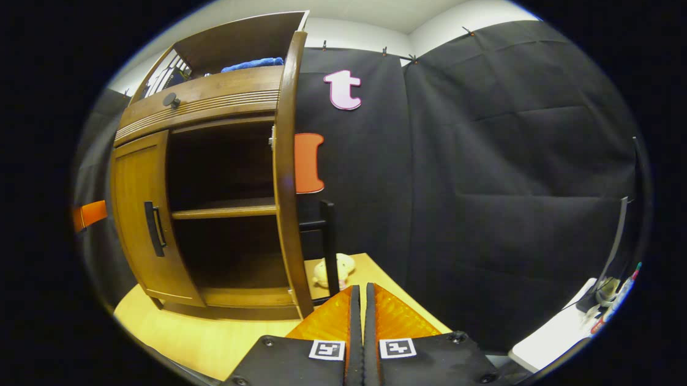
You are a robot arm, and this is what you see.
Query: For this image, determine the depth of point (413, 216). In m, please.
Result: roughly 1.091 metres
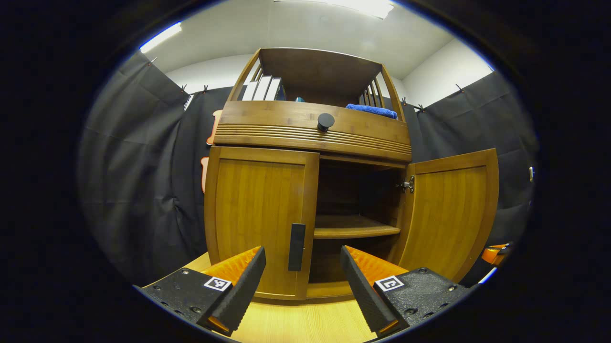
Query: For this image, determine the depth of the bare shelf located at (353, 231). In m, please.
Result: roughly 0.365 metres
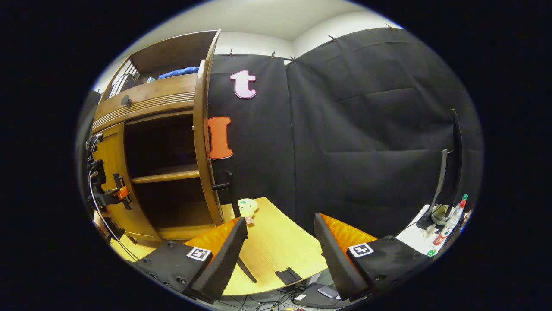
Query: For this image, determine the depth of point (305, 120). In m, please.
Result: roughly 1.047 metres
